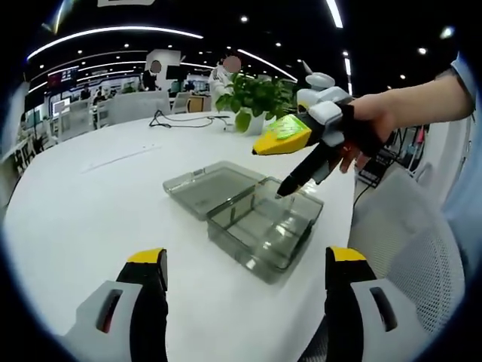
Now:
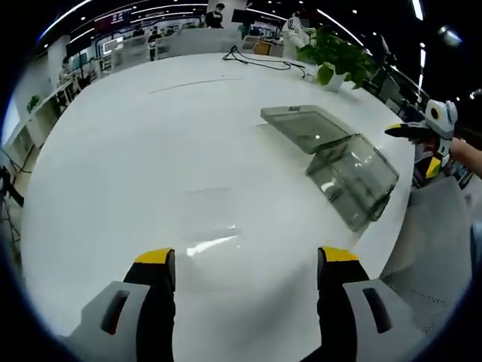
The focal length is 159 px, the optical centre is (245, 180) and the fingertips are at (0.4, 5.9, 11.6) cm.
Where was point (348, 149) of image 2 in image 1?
[259, 198]
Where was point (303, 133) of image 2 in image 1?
[201, 198]
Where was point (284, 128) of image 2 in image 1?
[180, 199]
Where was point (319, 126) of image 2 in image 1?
[227, 182]
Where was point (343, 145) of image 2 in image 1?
[249, 196]
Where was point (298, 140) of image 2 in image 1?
[194, 209]
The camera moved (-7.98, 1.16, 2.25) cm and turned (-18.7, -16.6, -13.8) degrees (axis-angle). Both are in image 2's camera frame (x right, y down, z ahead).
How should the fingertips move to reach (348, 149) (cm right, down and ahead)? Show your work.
In image 1: (259, 198)
Lens distortion: too large to triangulate
Depth by eye ≈ 25.0 cm
Right of the camera ≈ 19.4 cm
Down from the camera ≈ -5.7 cm
From the fingertips = (right, down, depth) − fingertips = (19.4, -5.7, 25.0) − (0.4, 5.9, 11.6) = (19.0, -11.6, 13.4) cm
Between the fingers? no
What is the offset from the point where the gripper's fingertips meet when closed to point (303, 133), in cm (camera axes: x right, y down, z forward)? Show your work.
In image 1: (201, 198)
Lens distortion: too large to triangulate
Depth by eye ≈ 22.8 cm
Right of the camera ≈ 9.0 cm
Down from the camera ≈ -7.3 cm
From the fingertips = (right, down, depth) − fingertips = (9.0, -7.3, 22.8) − (0.4, 5.9, 11.6) = (8.6, -13.2, 11.2) cm
Between the fingers? no
